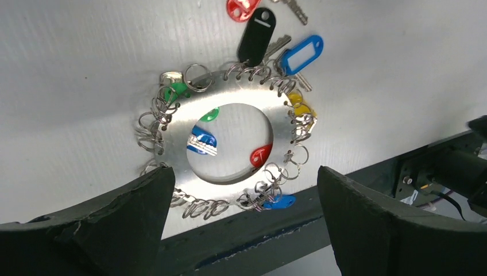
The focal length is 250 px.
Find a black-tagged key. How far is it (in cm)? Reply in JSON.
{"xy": [261, 25], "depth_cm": 20.6}
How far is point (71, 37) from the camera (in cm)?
16.5
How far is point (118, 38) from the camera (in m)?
0.176
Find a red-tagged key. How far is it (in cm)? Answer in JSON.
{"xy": [259, 156], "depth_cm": 26.5}
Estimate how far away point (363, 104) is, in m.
0.297
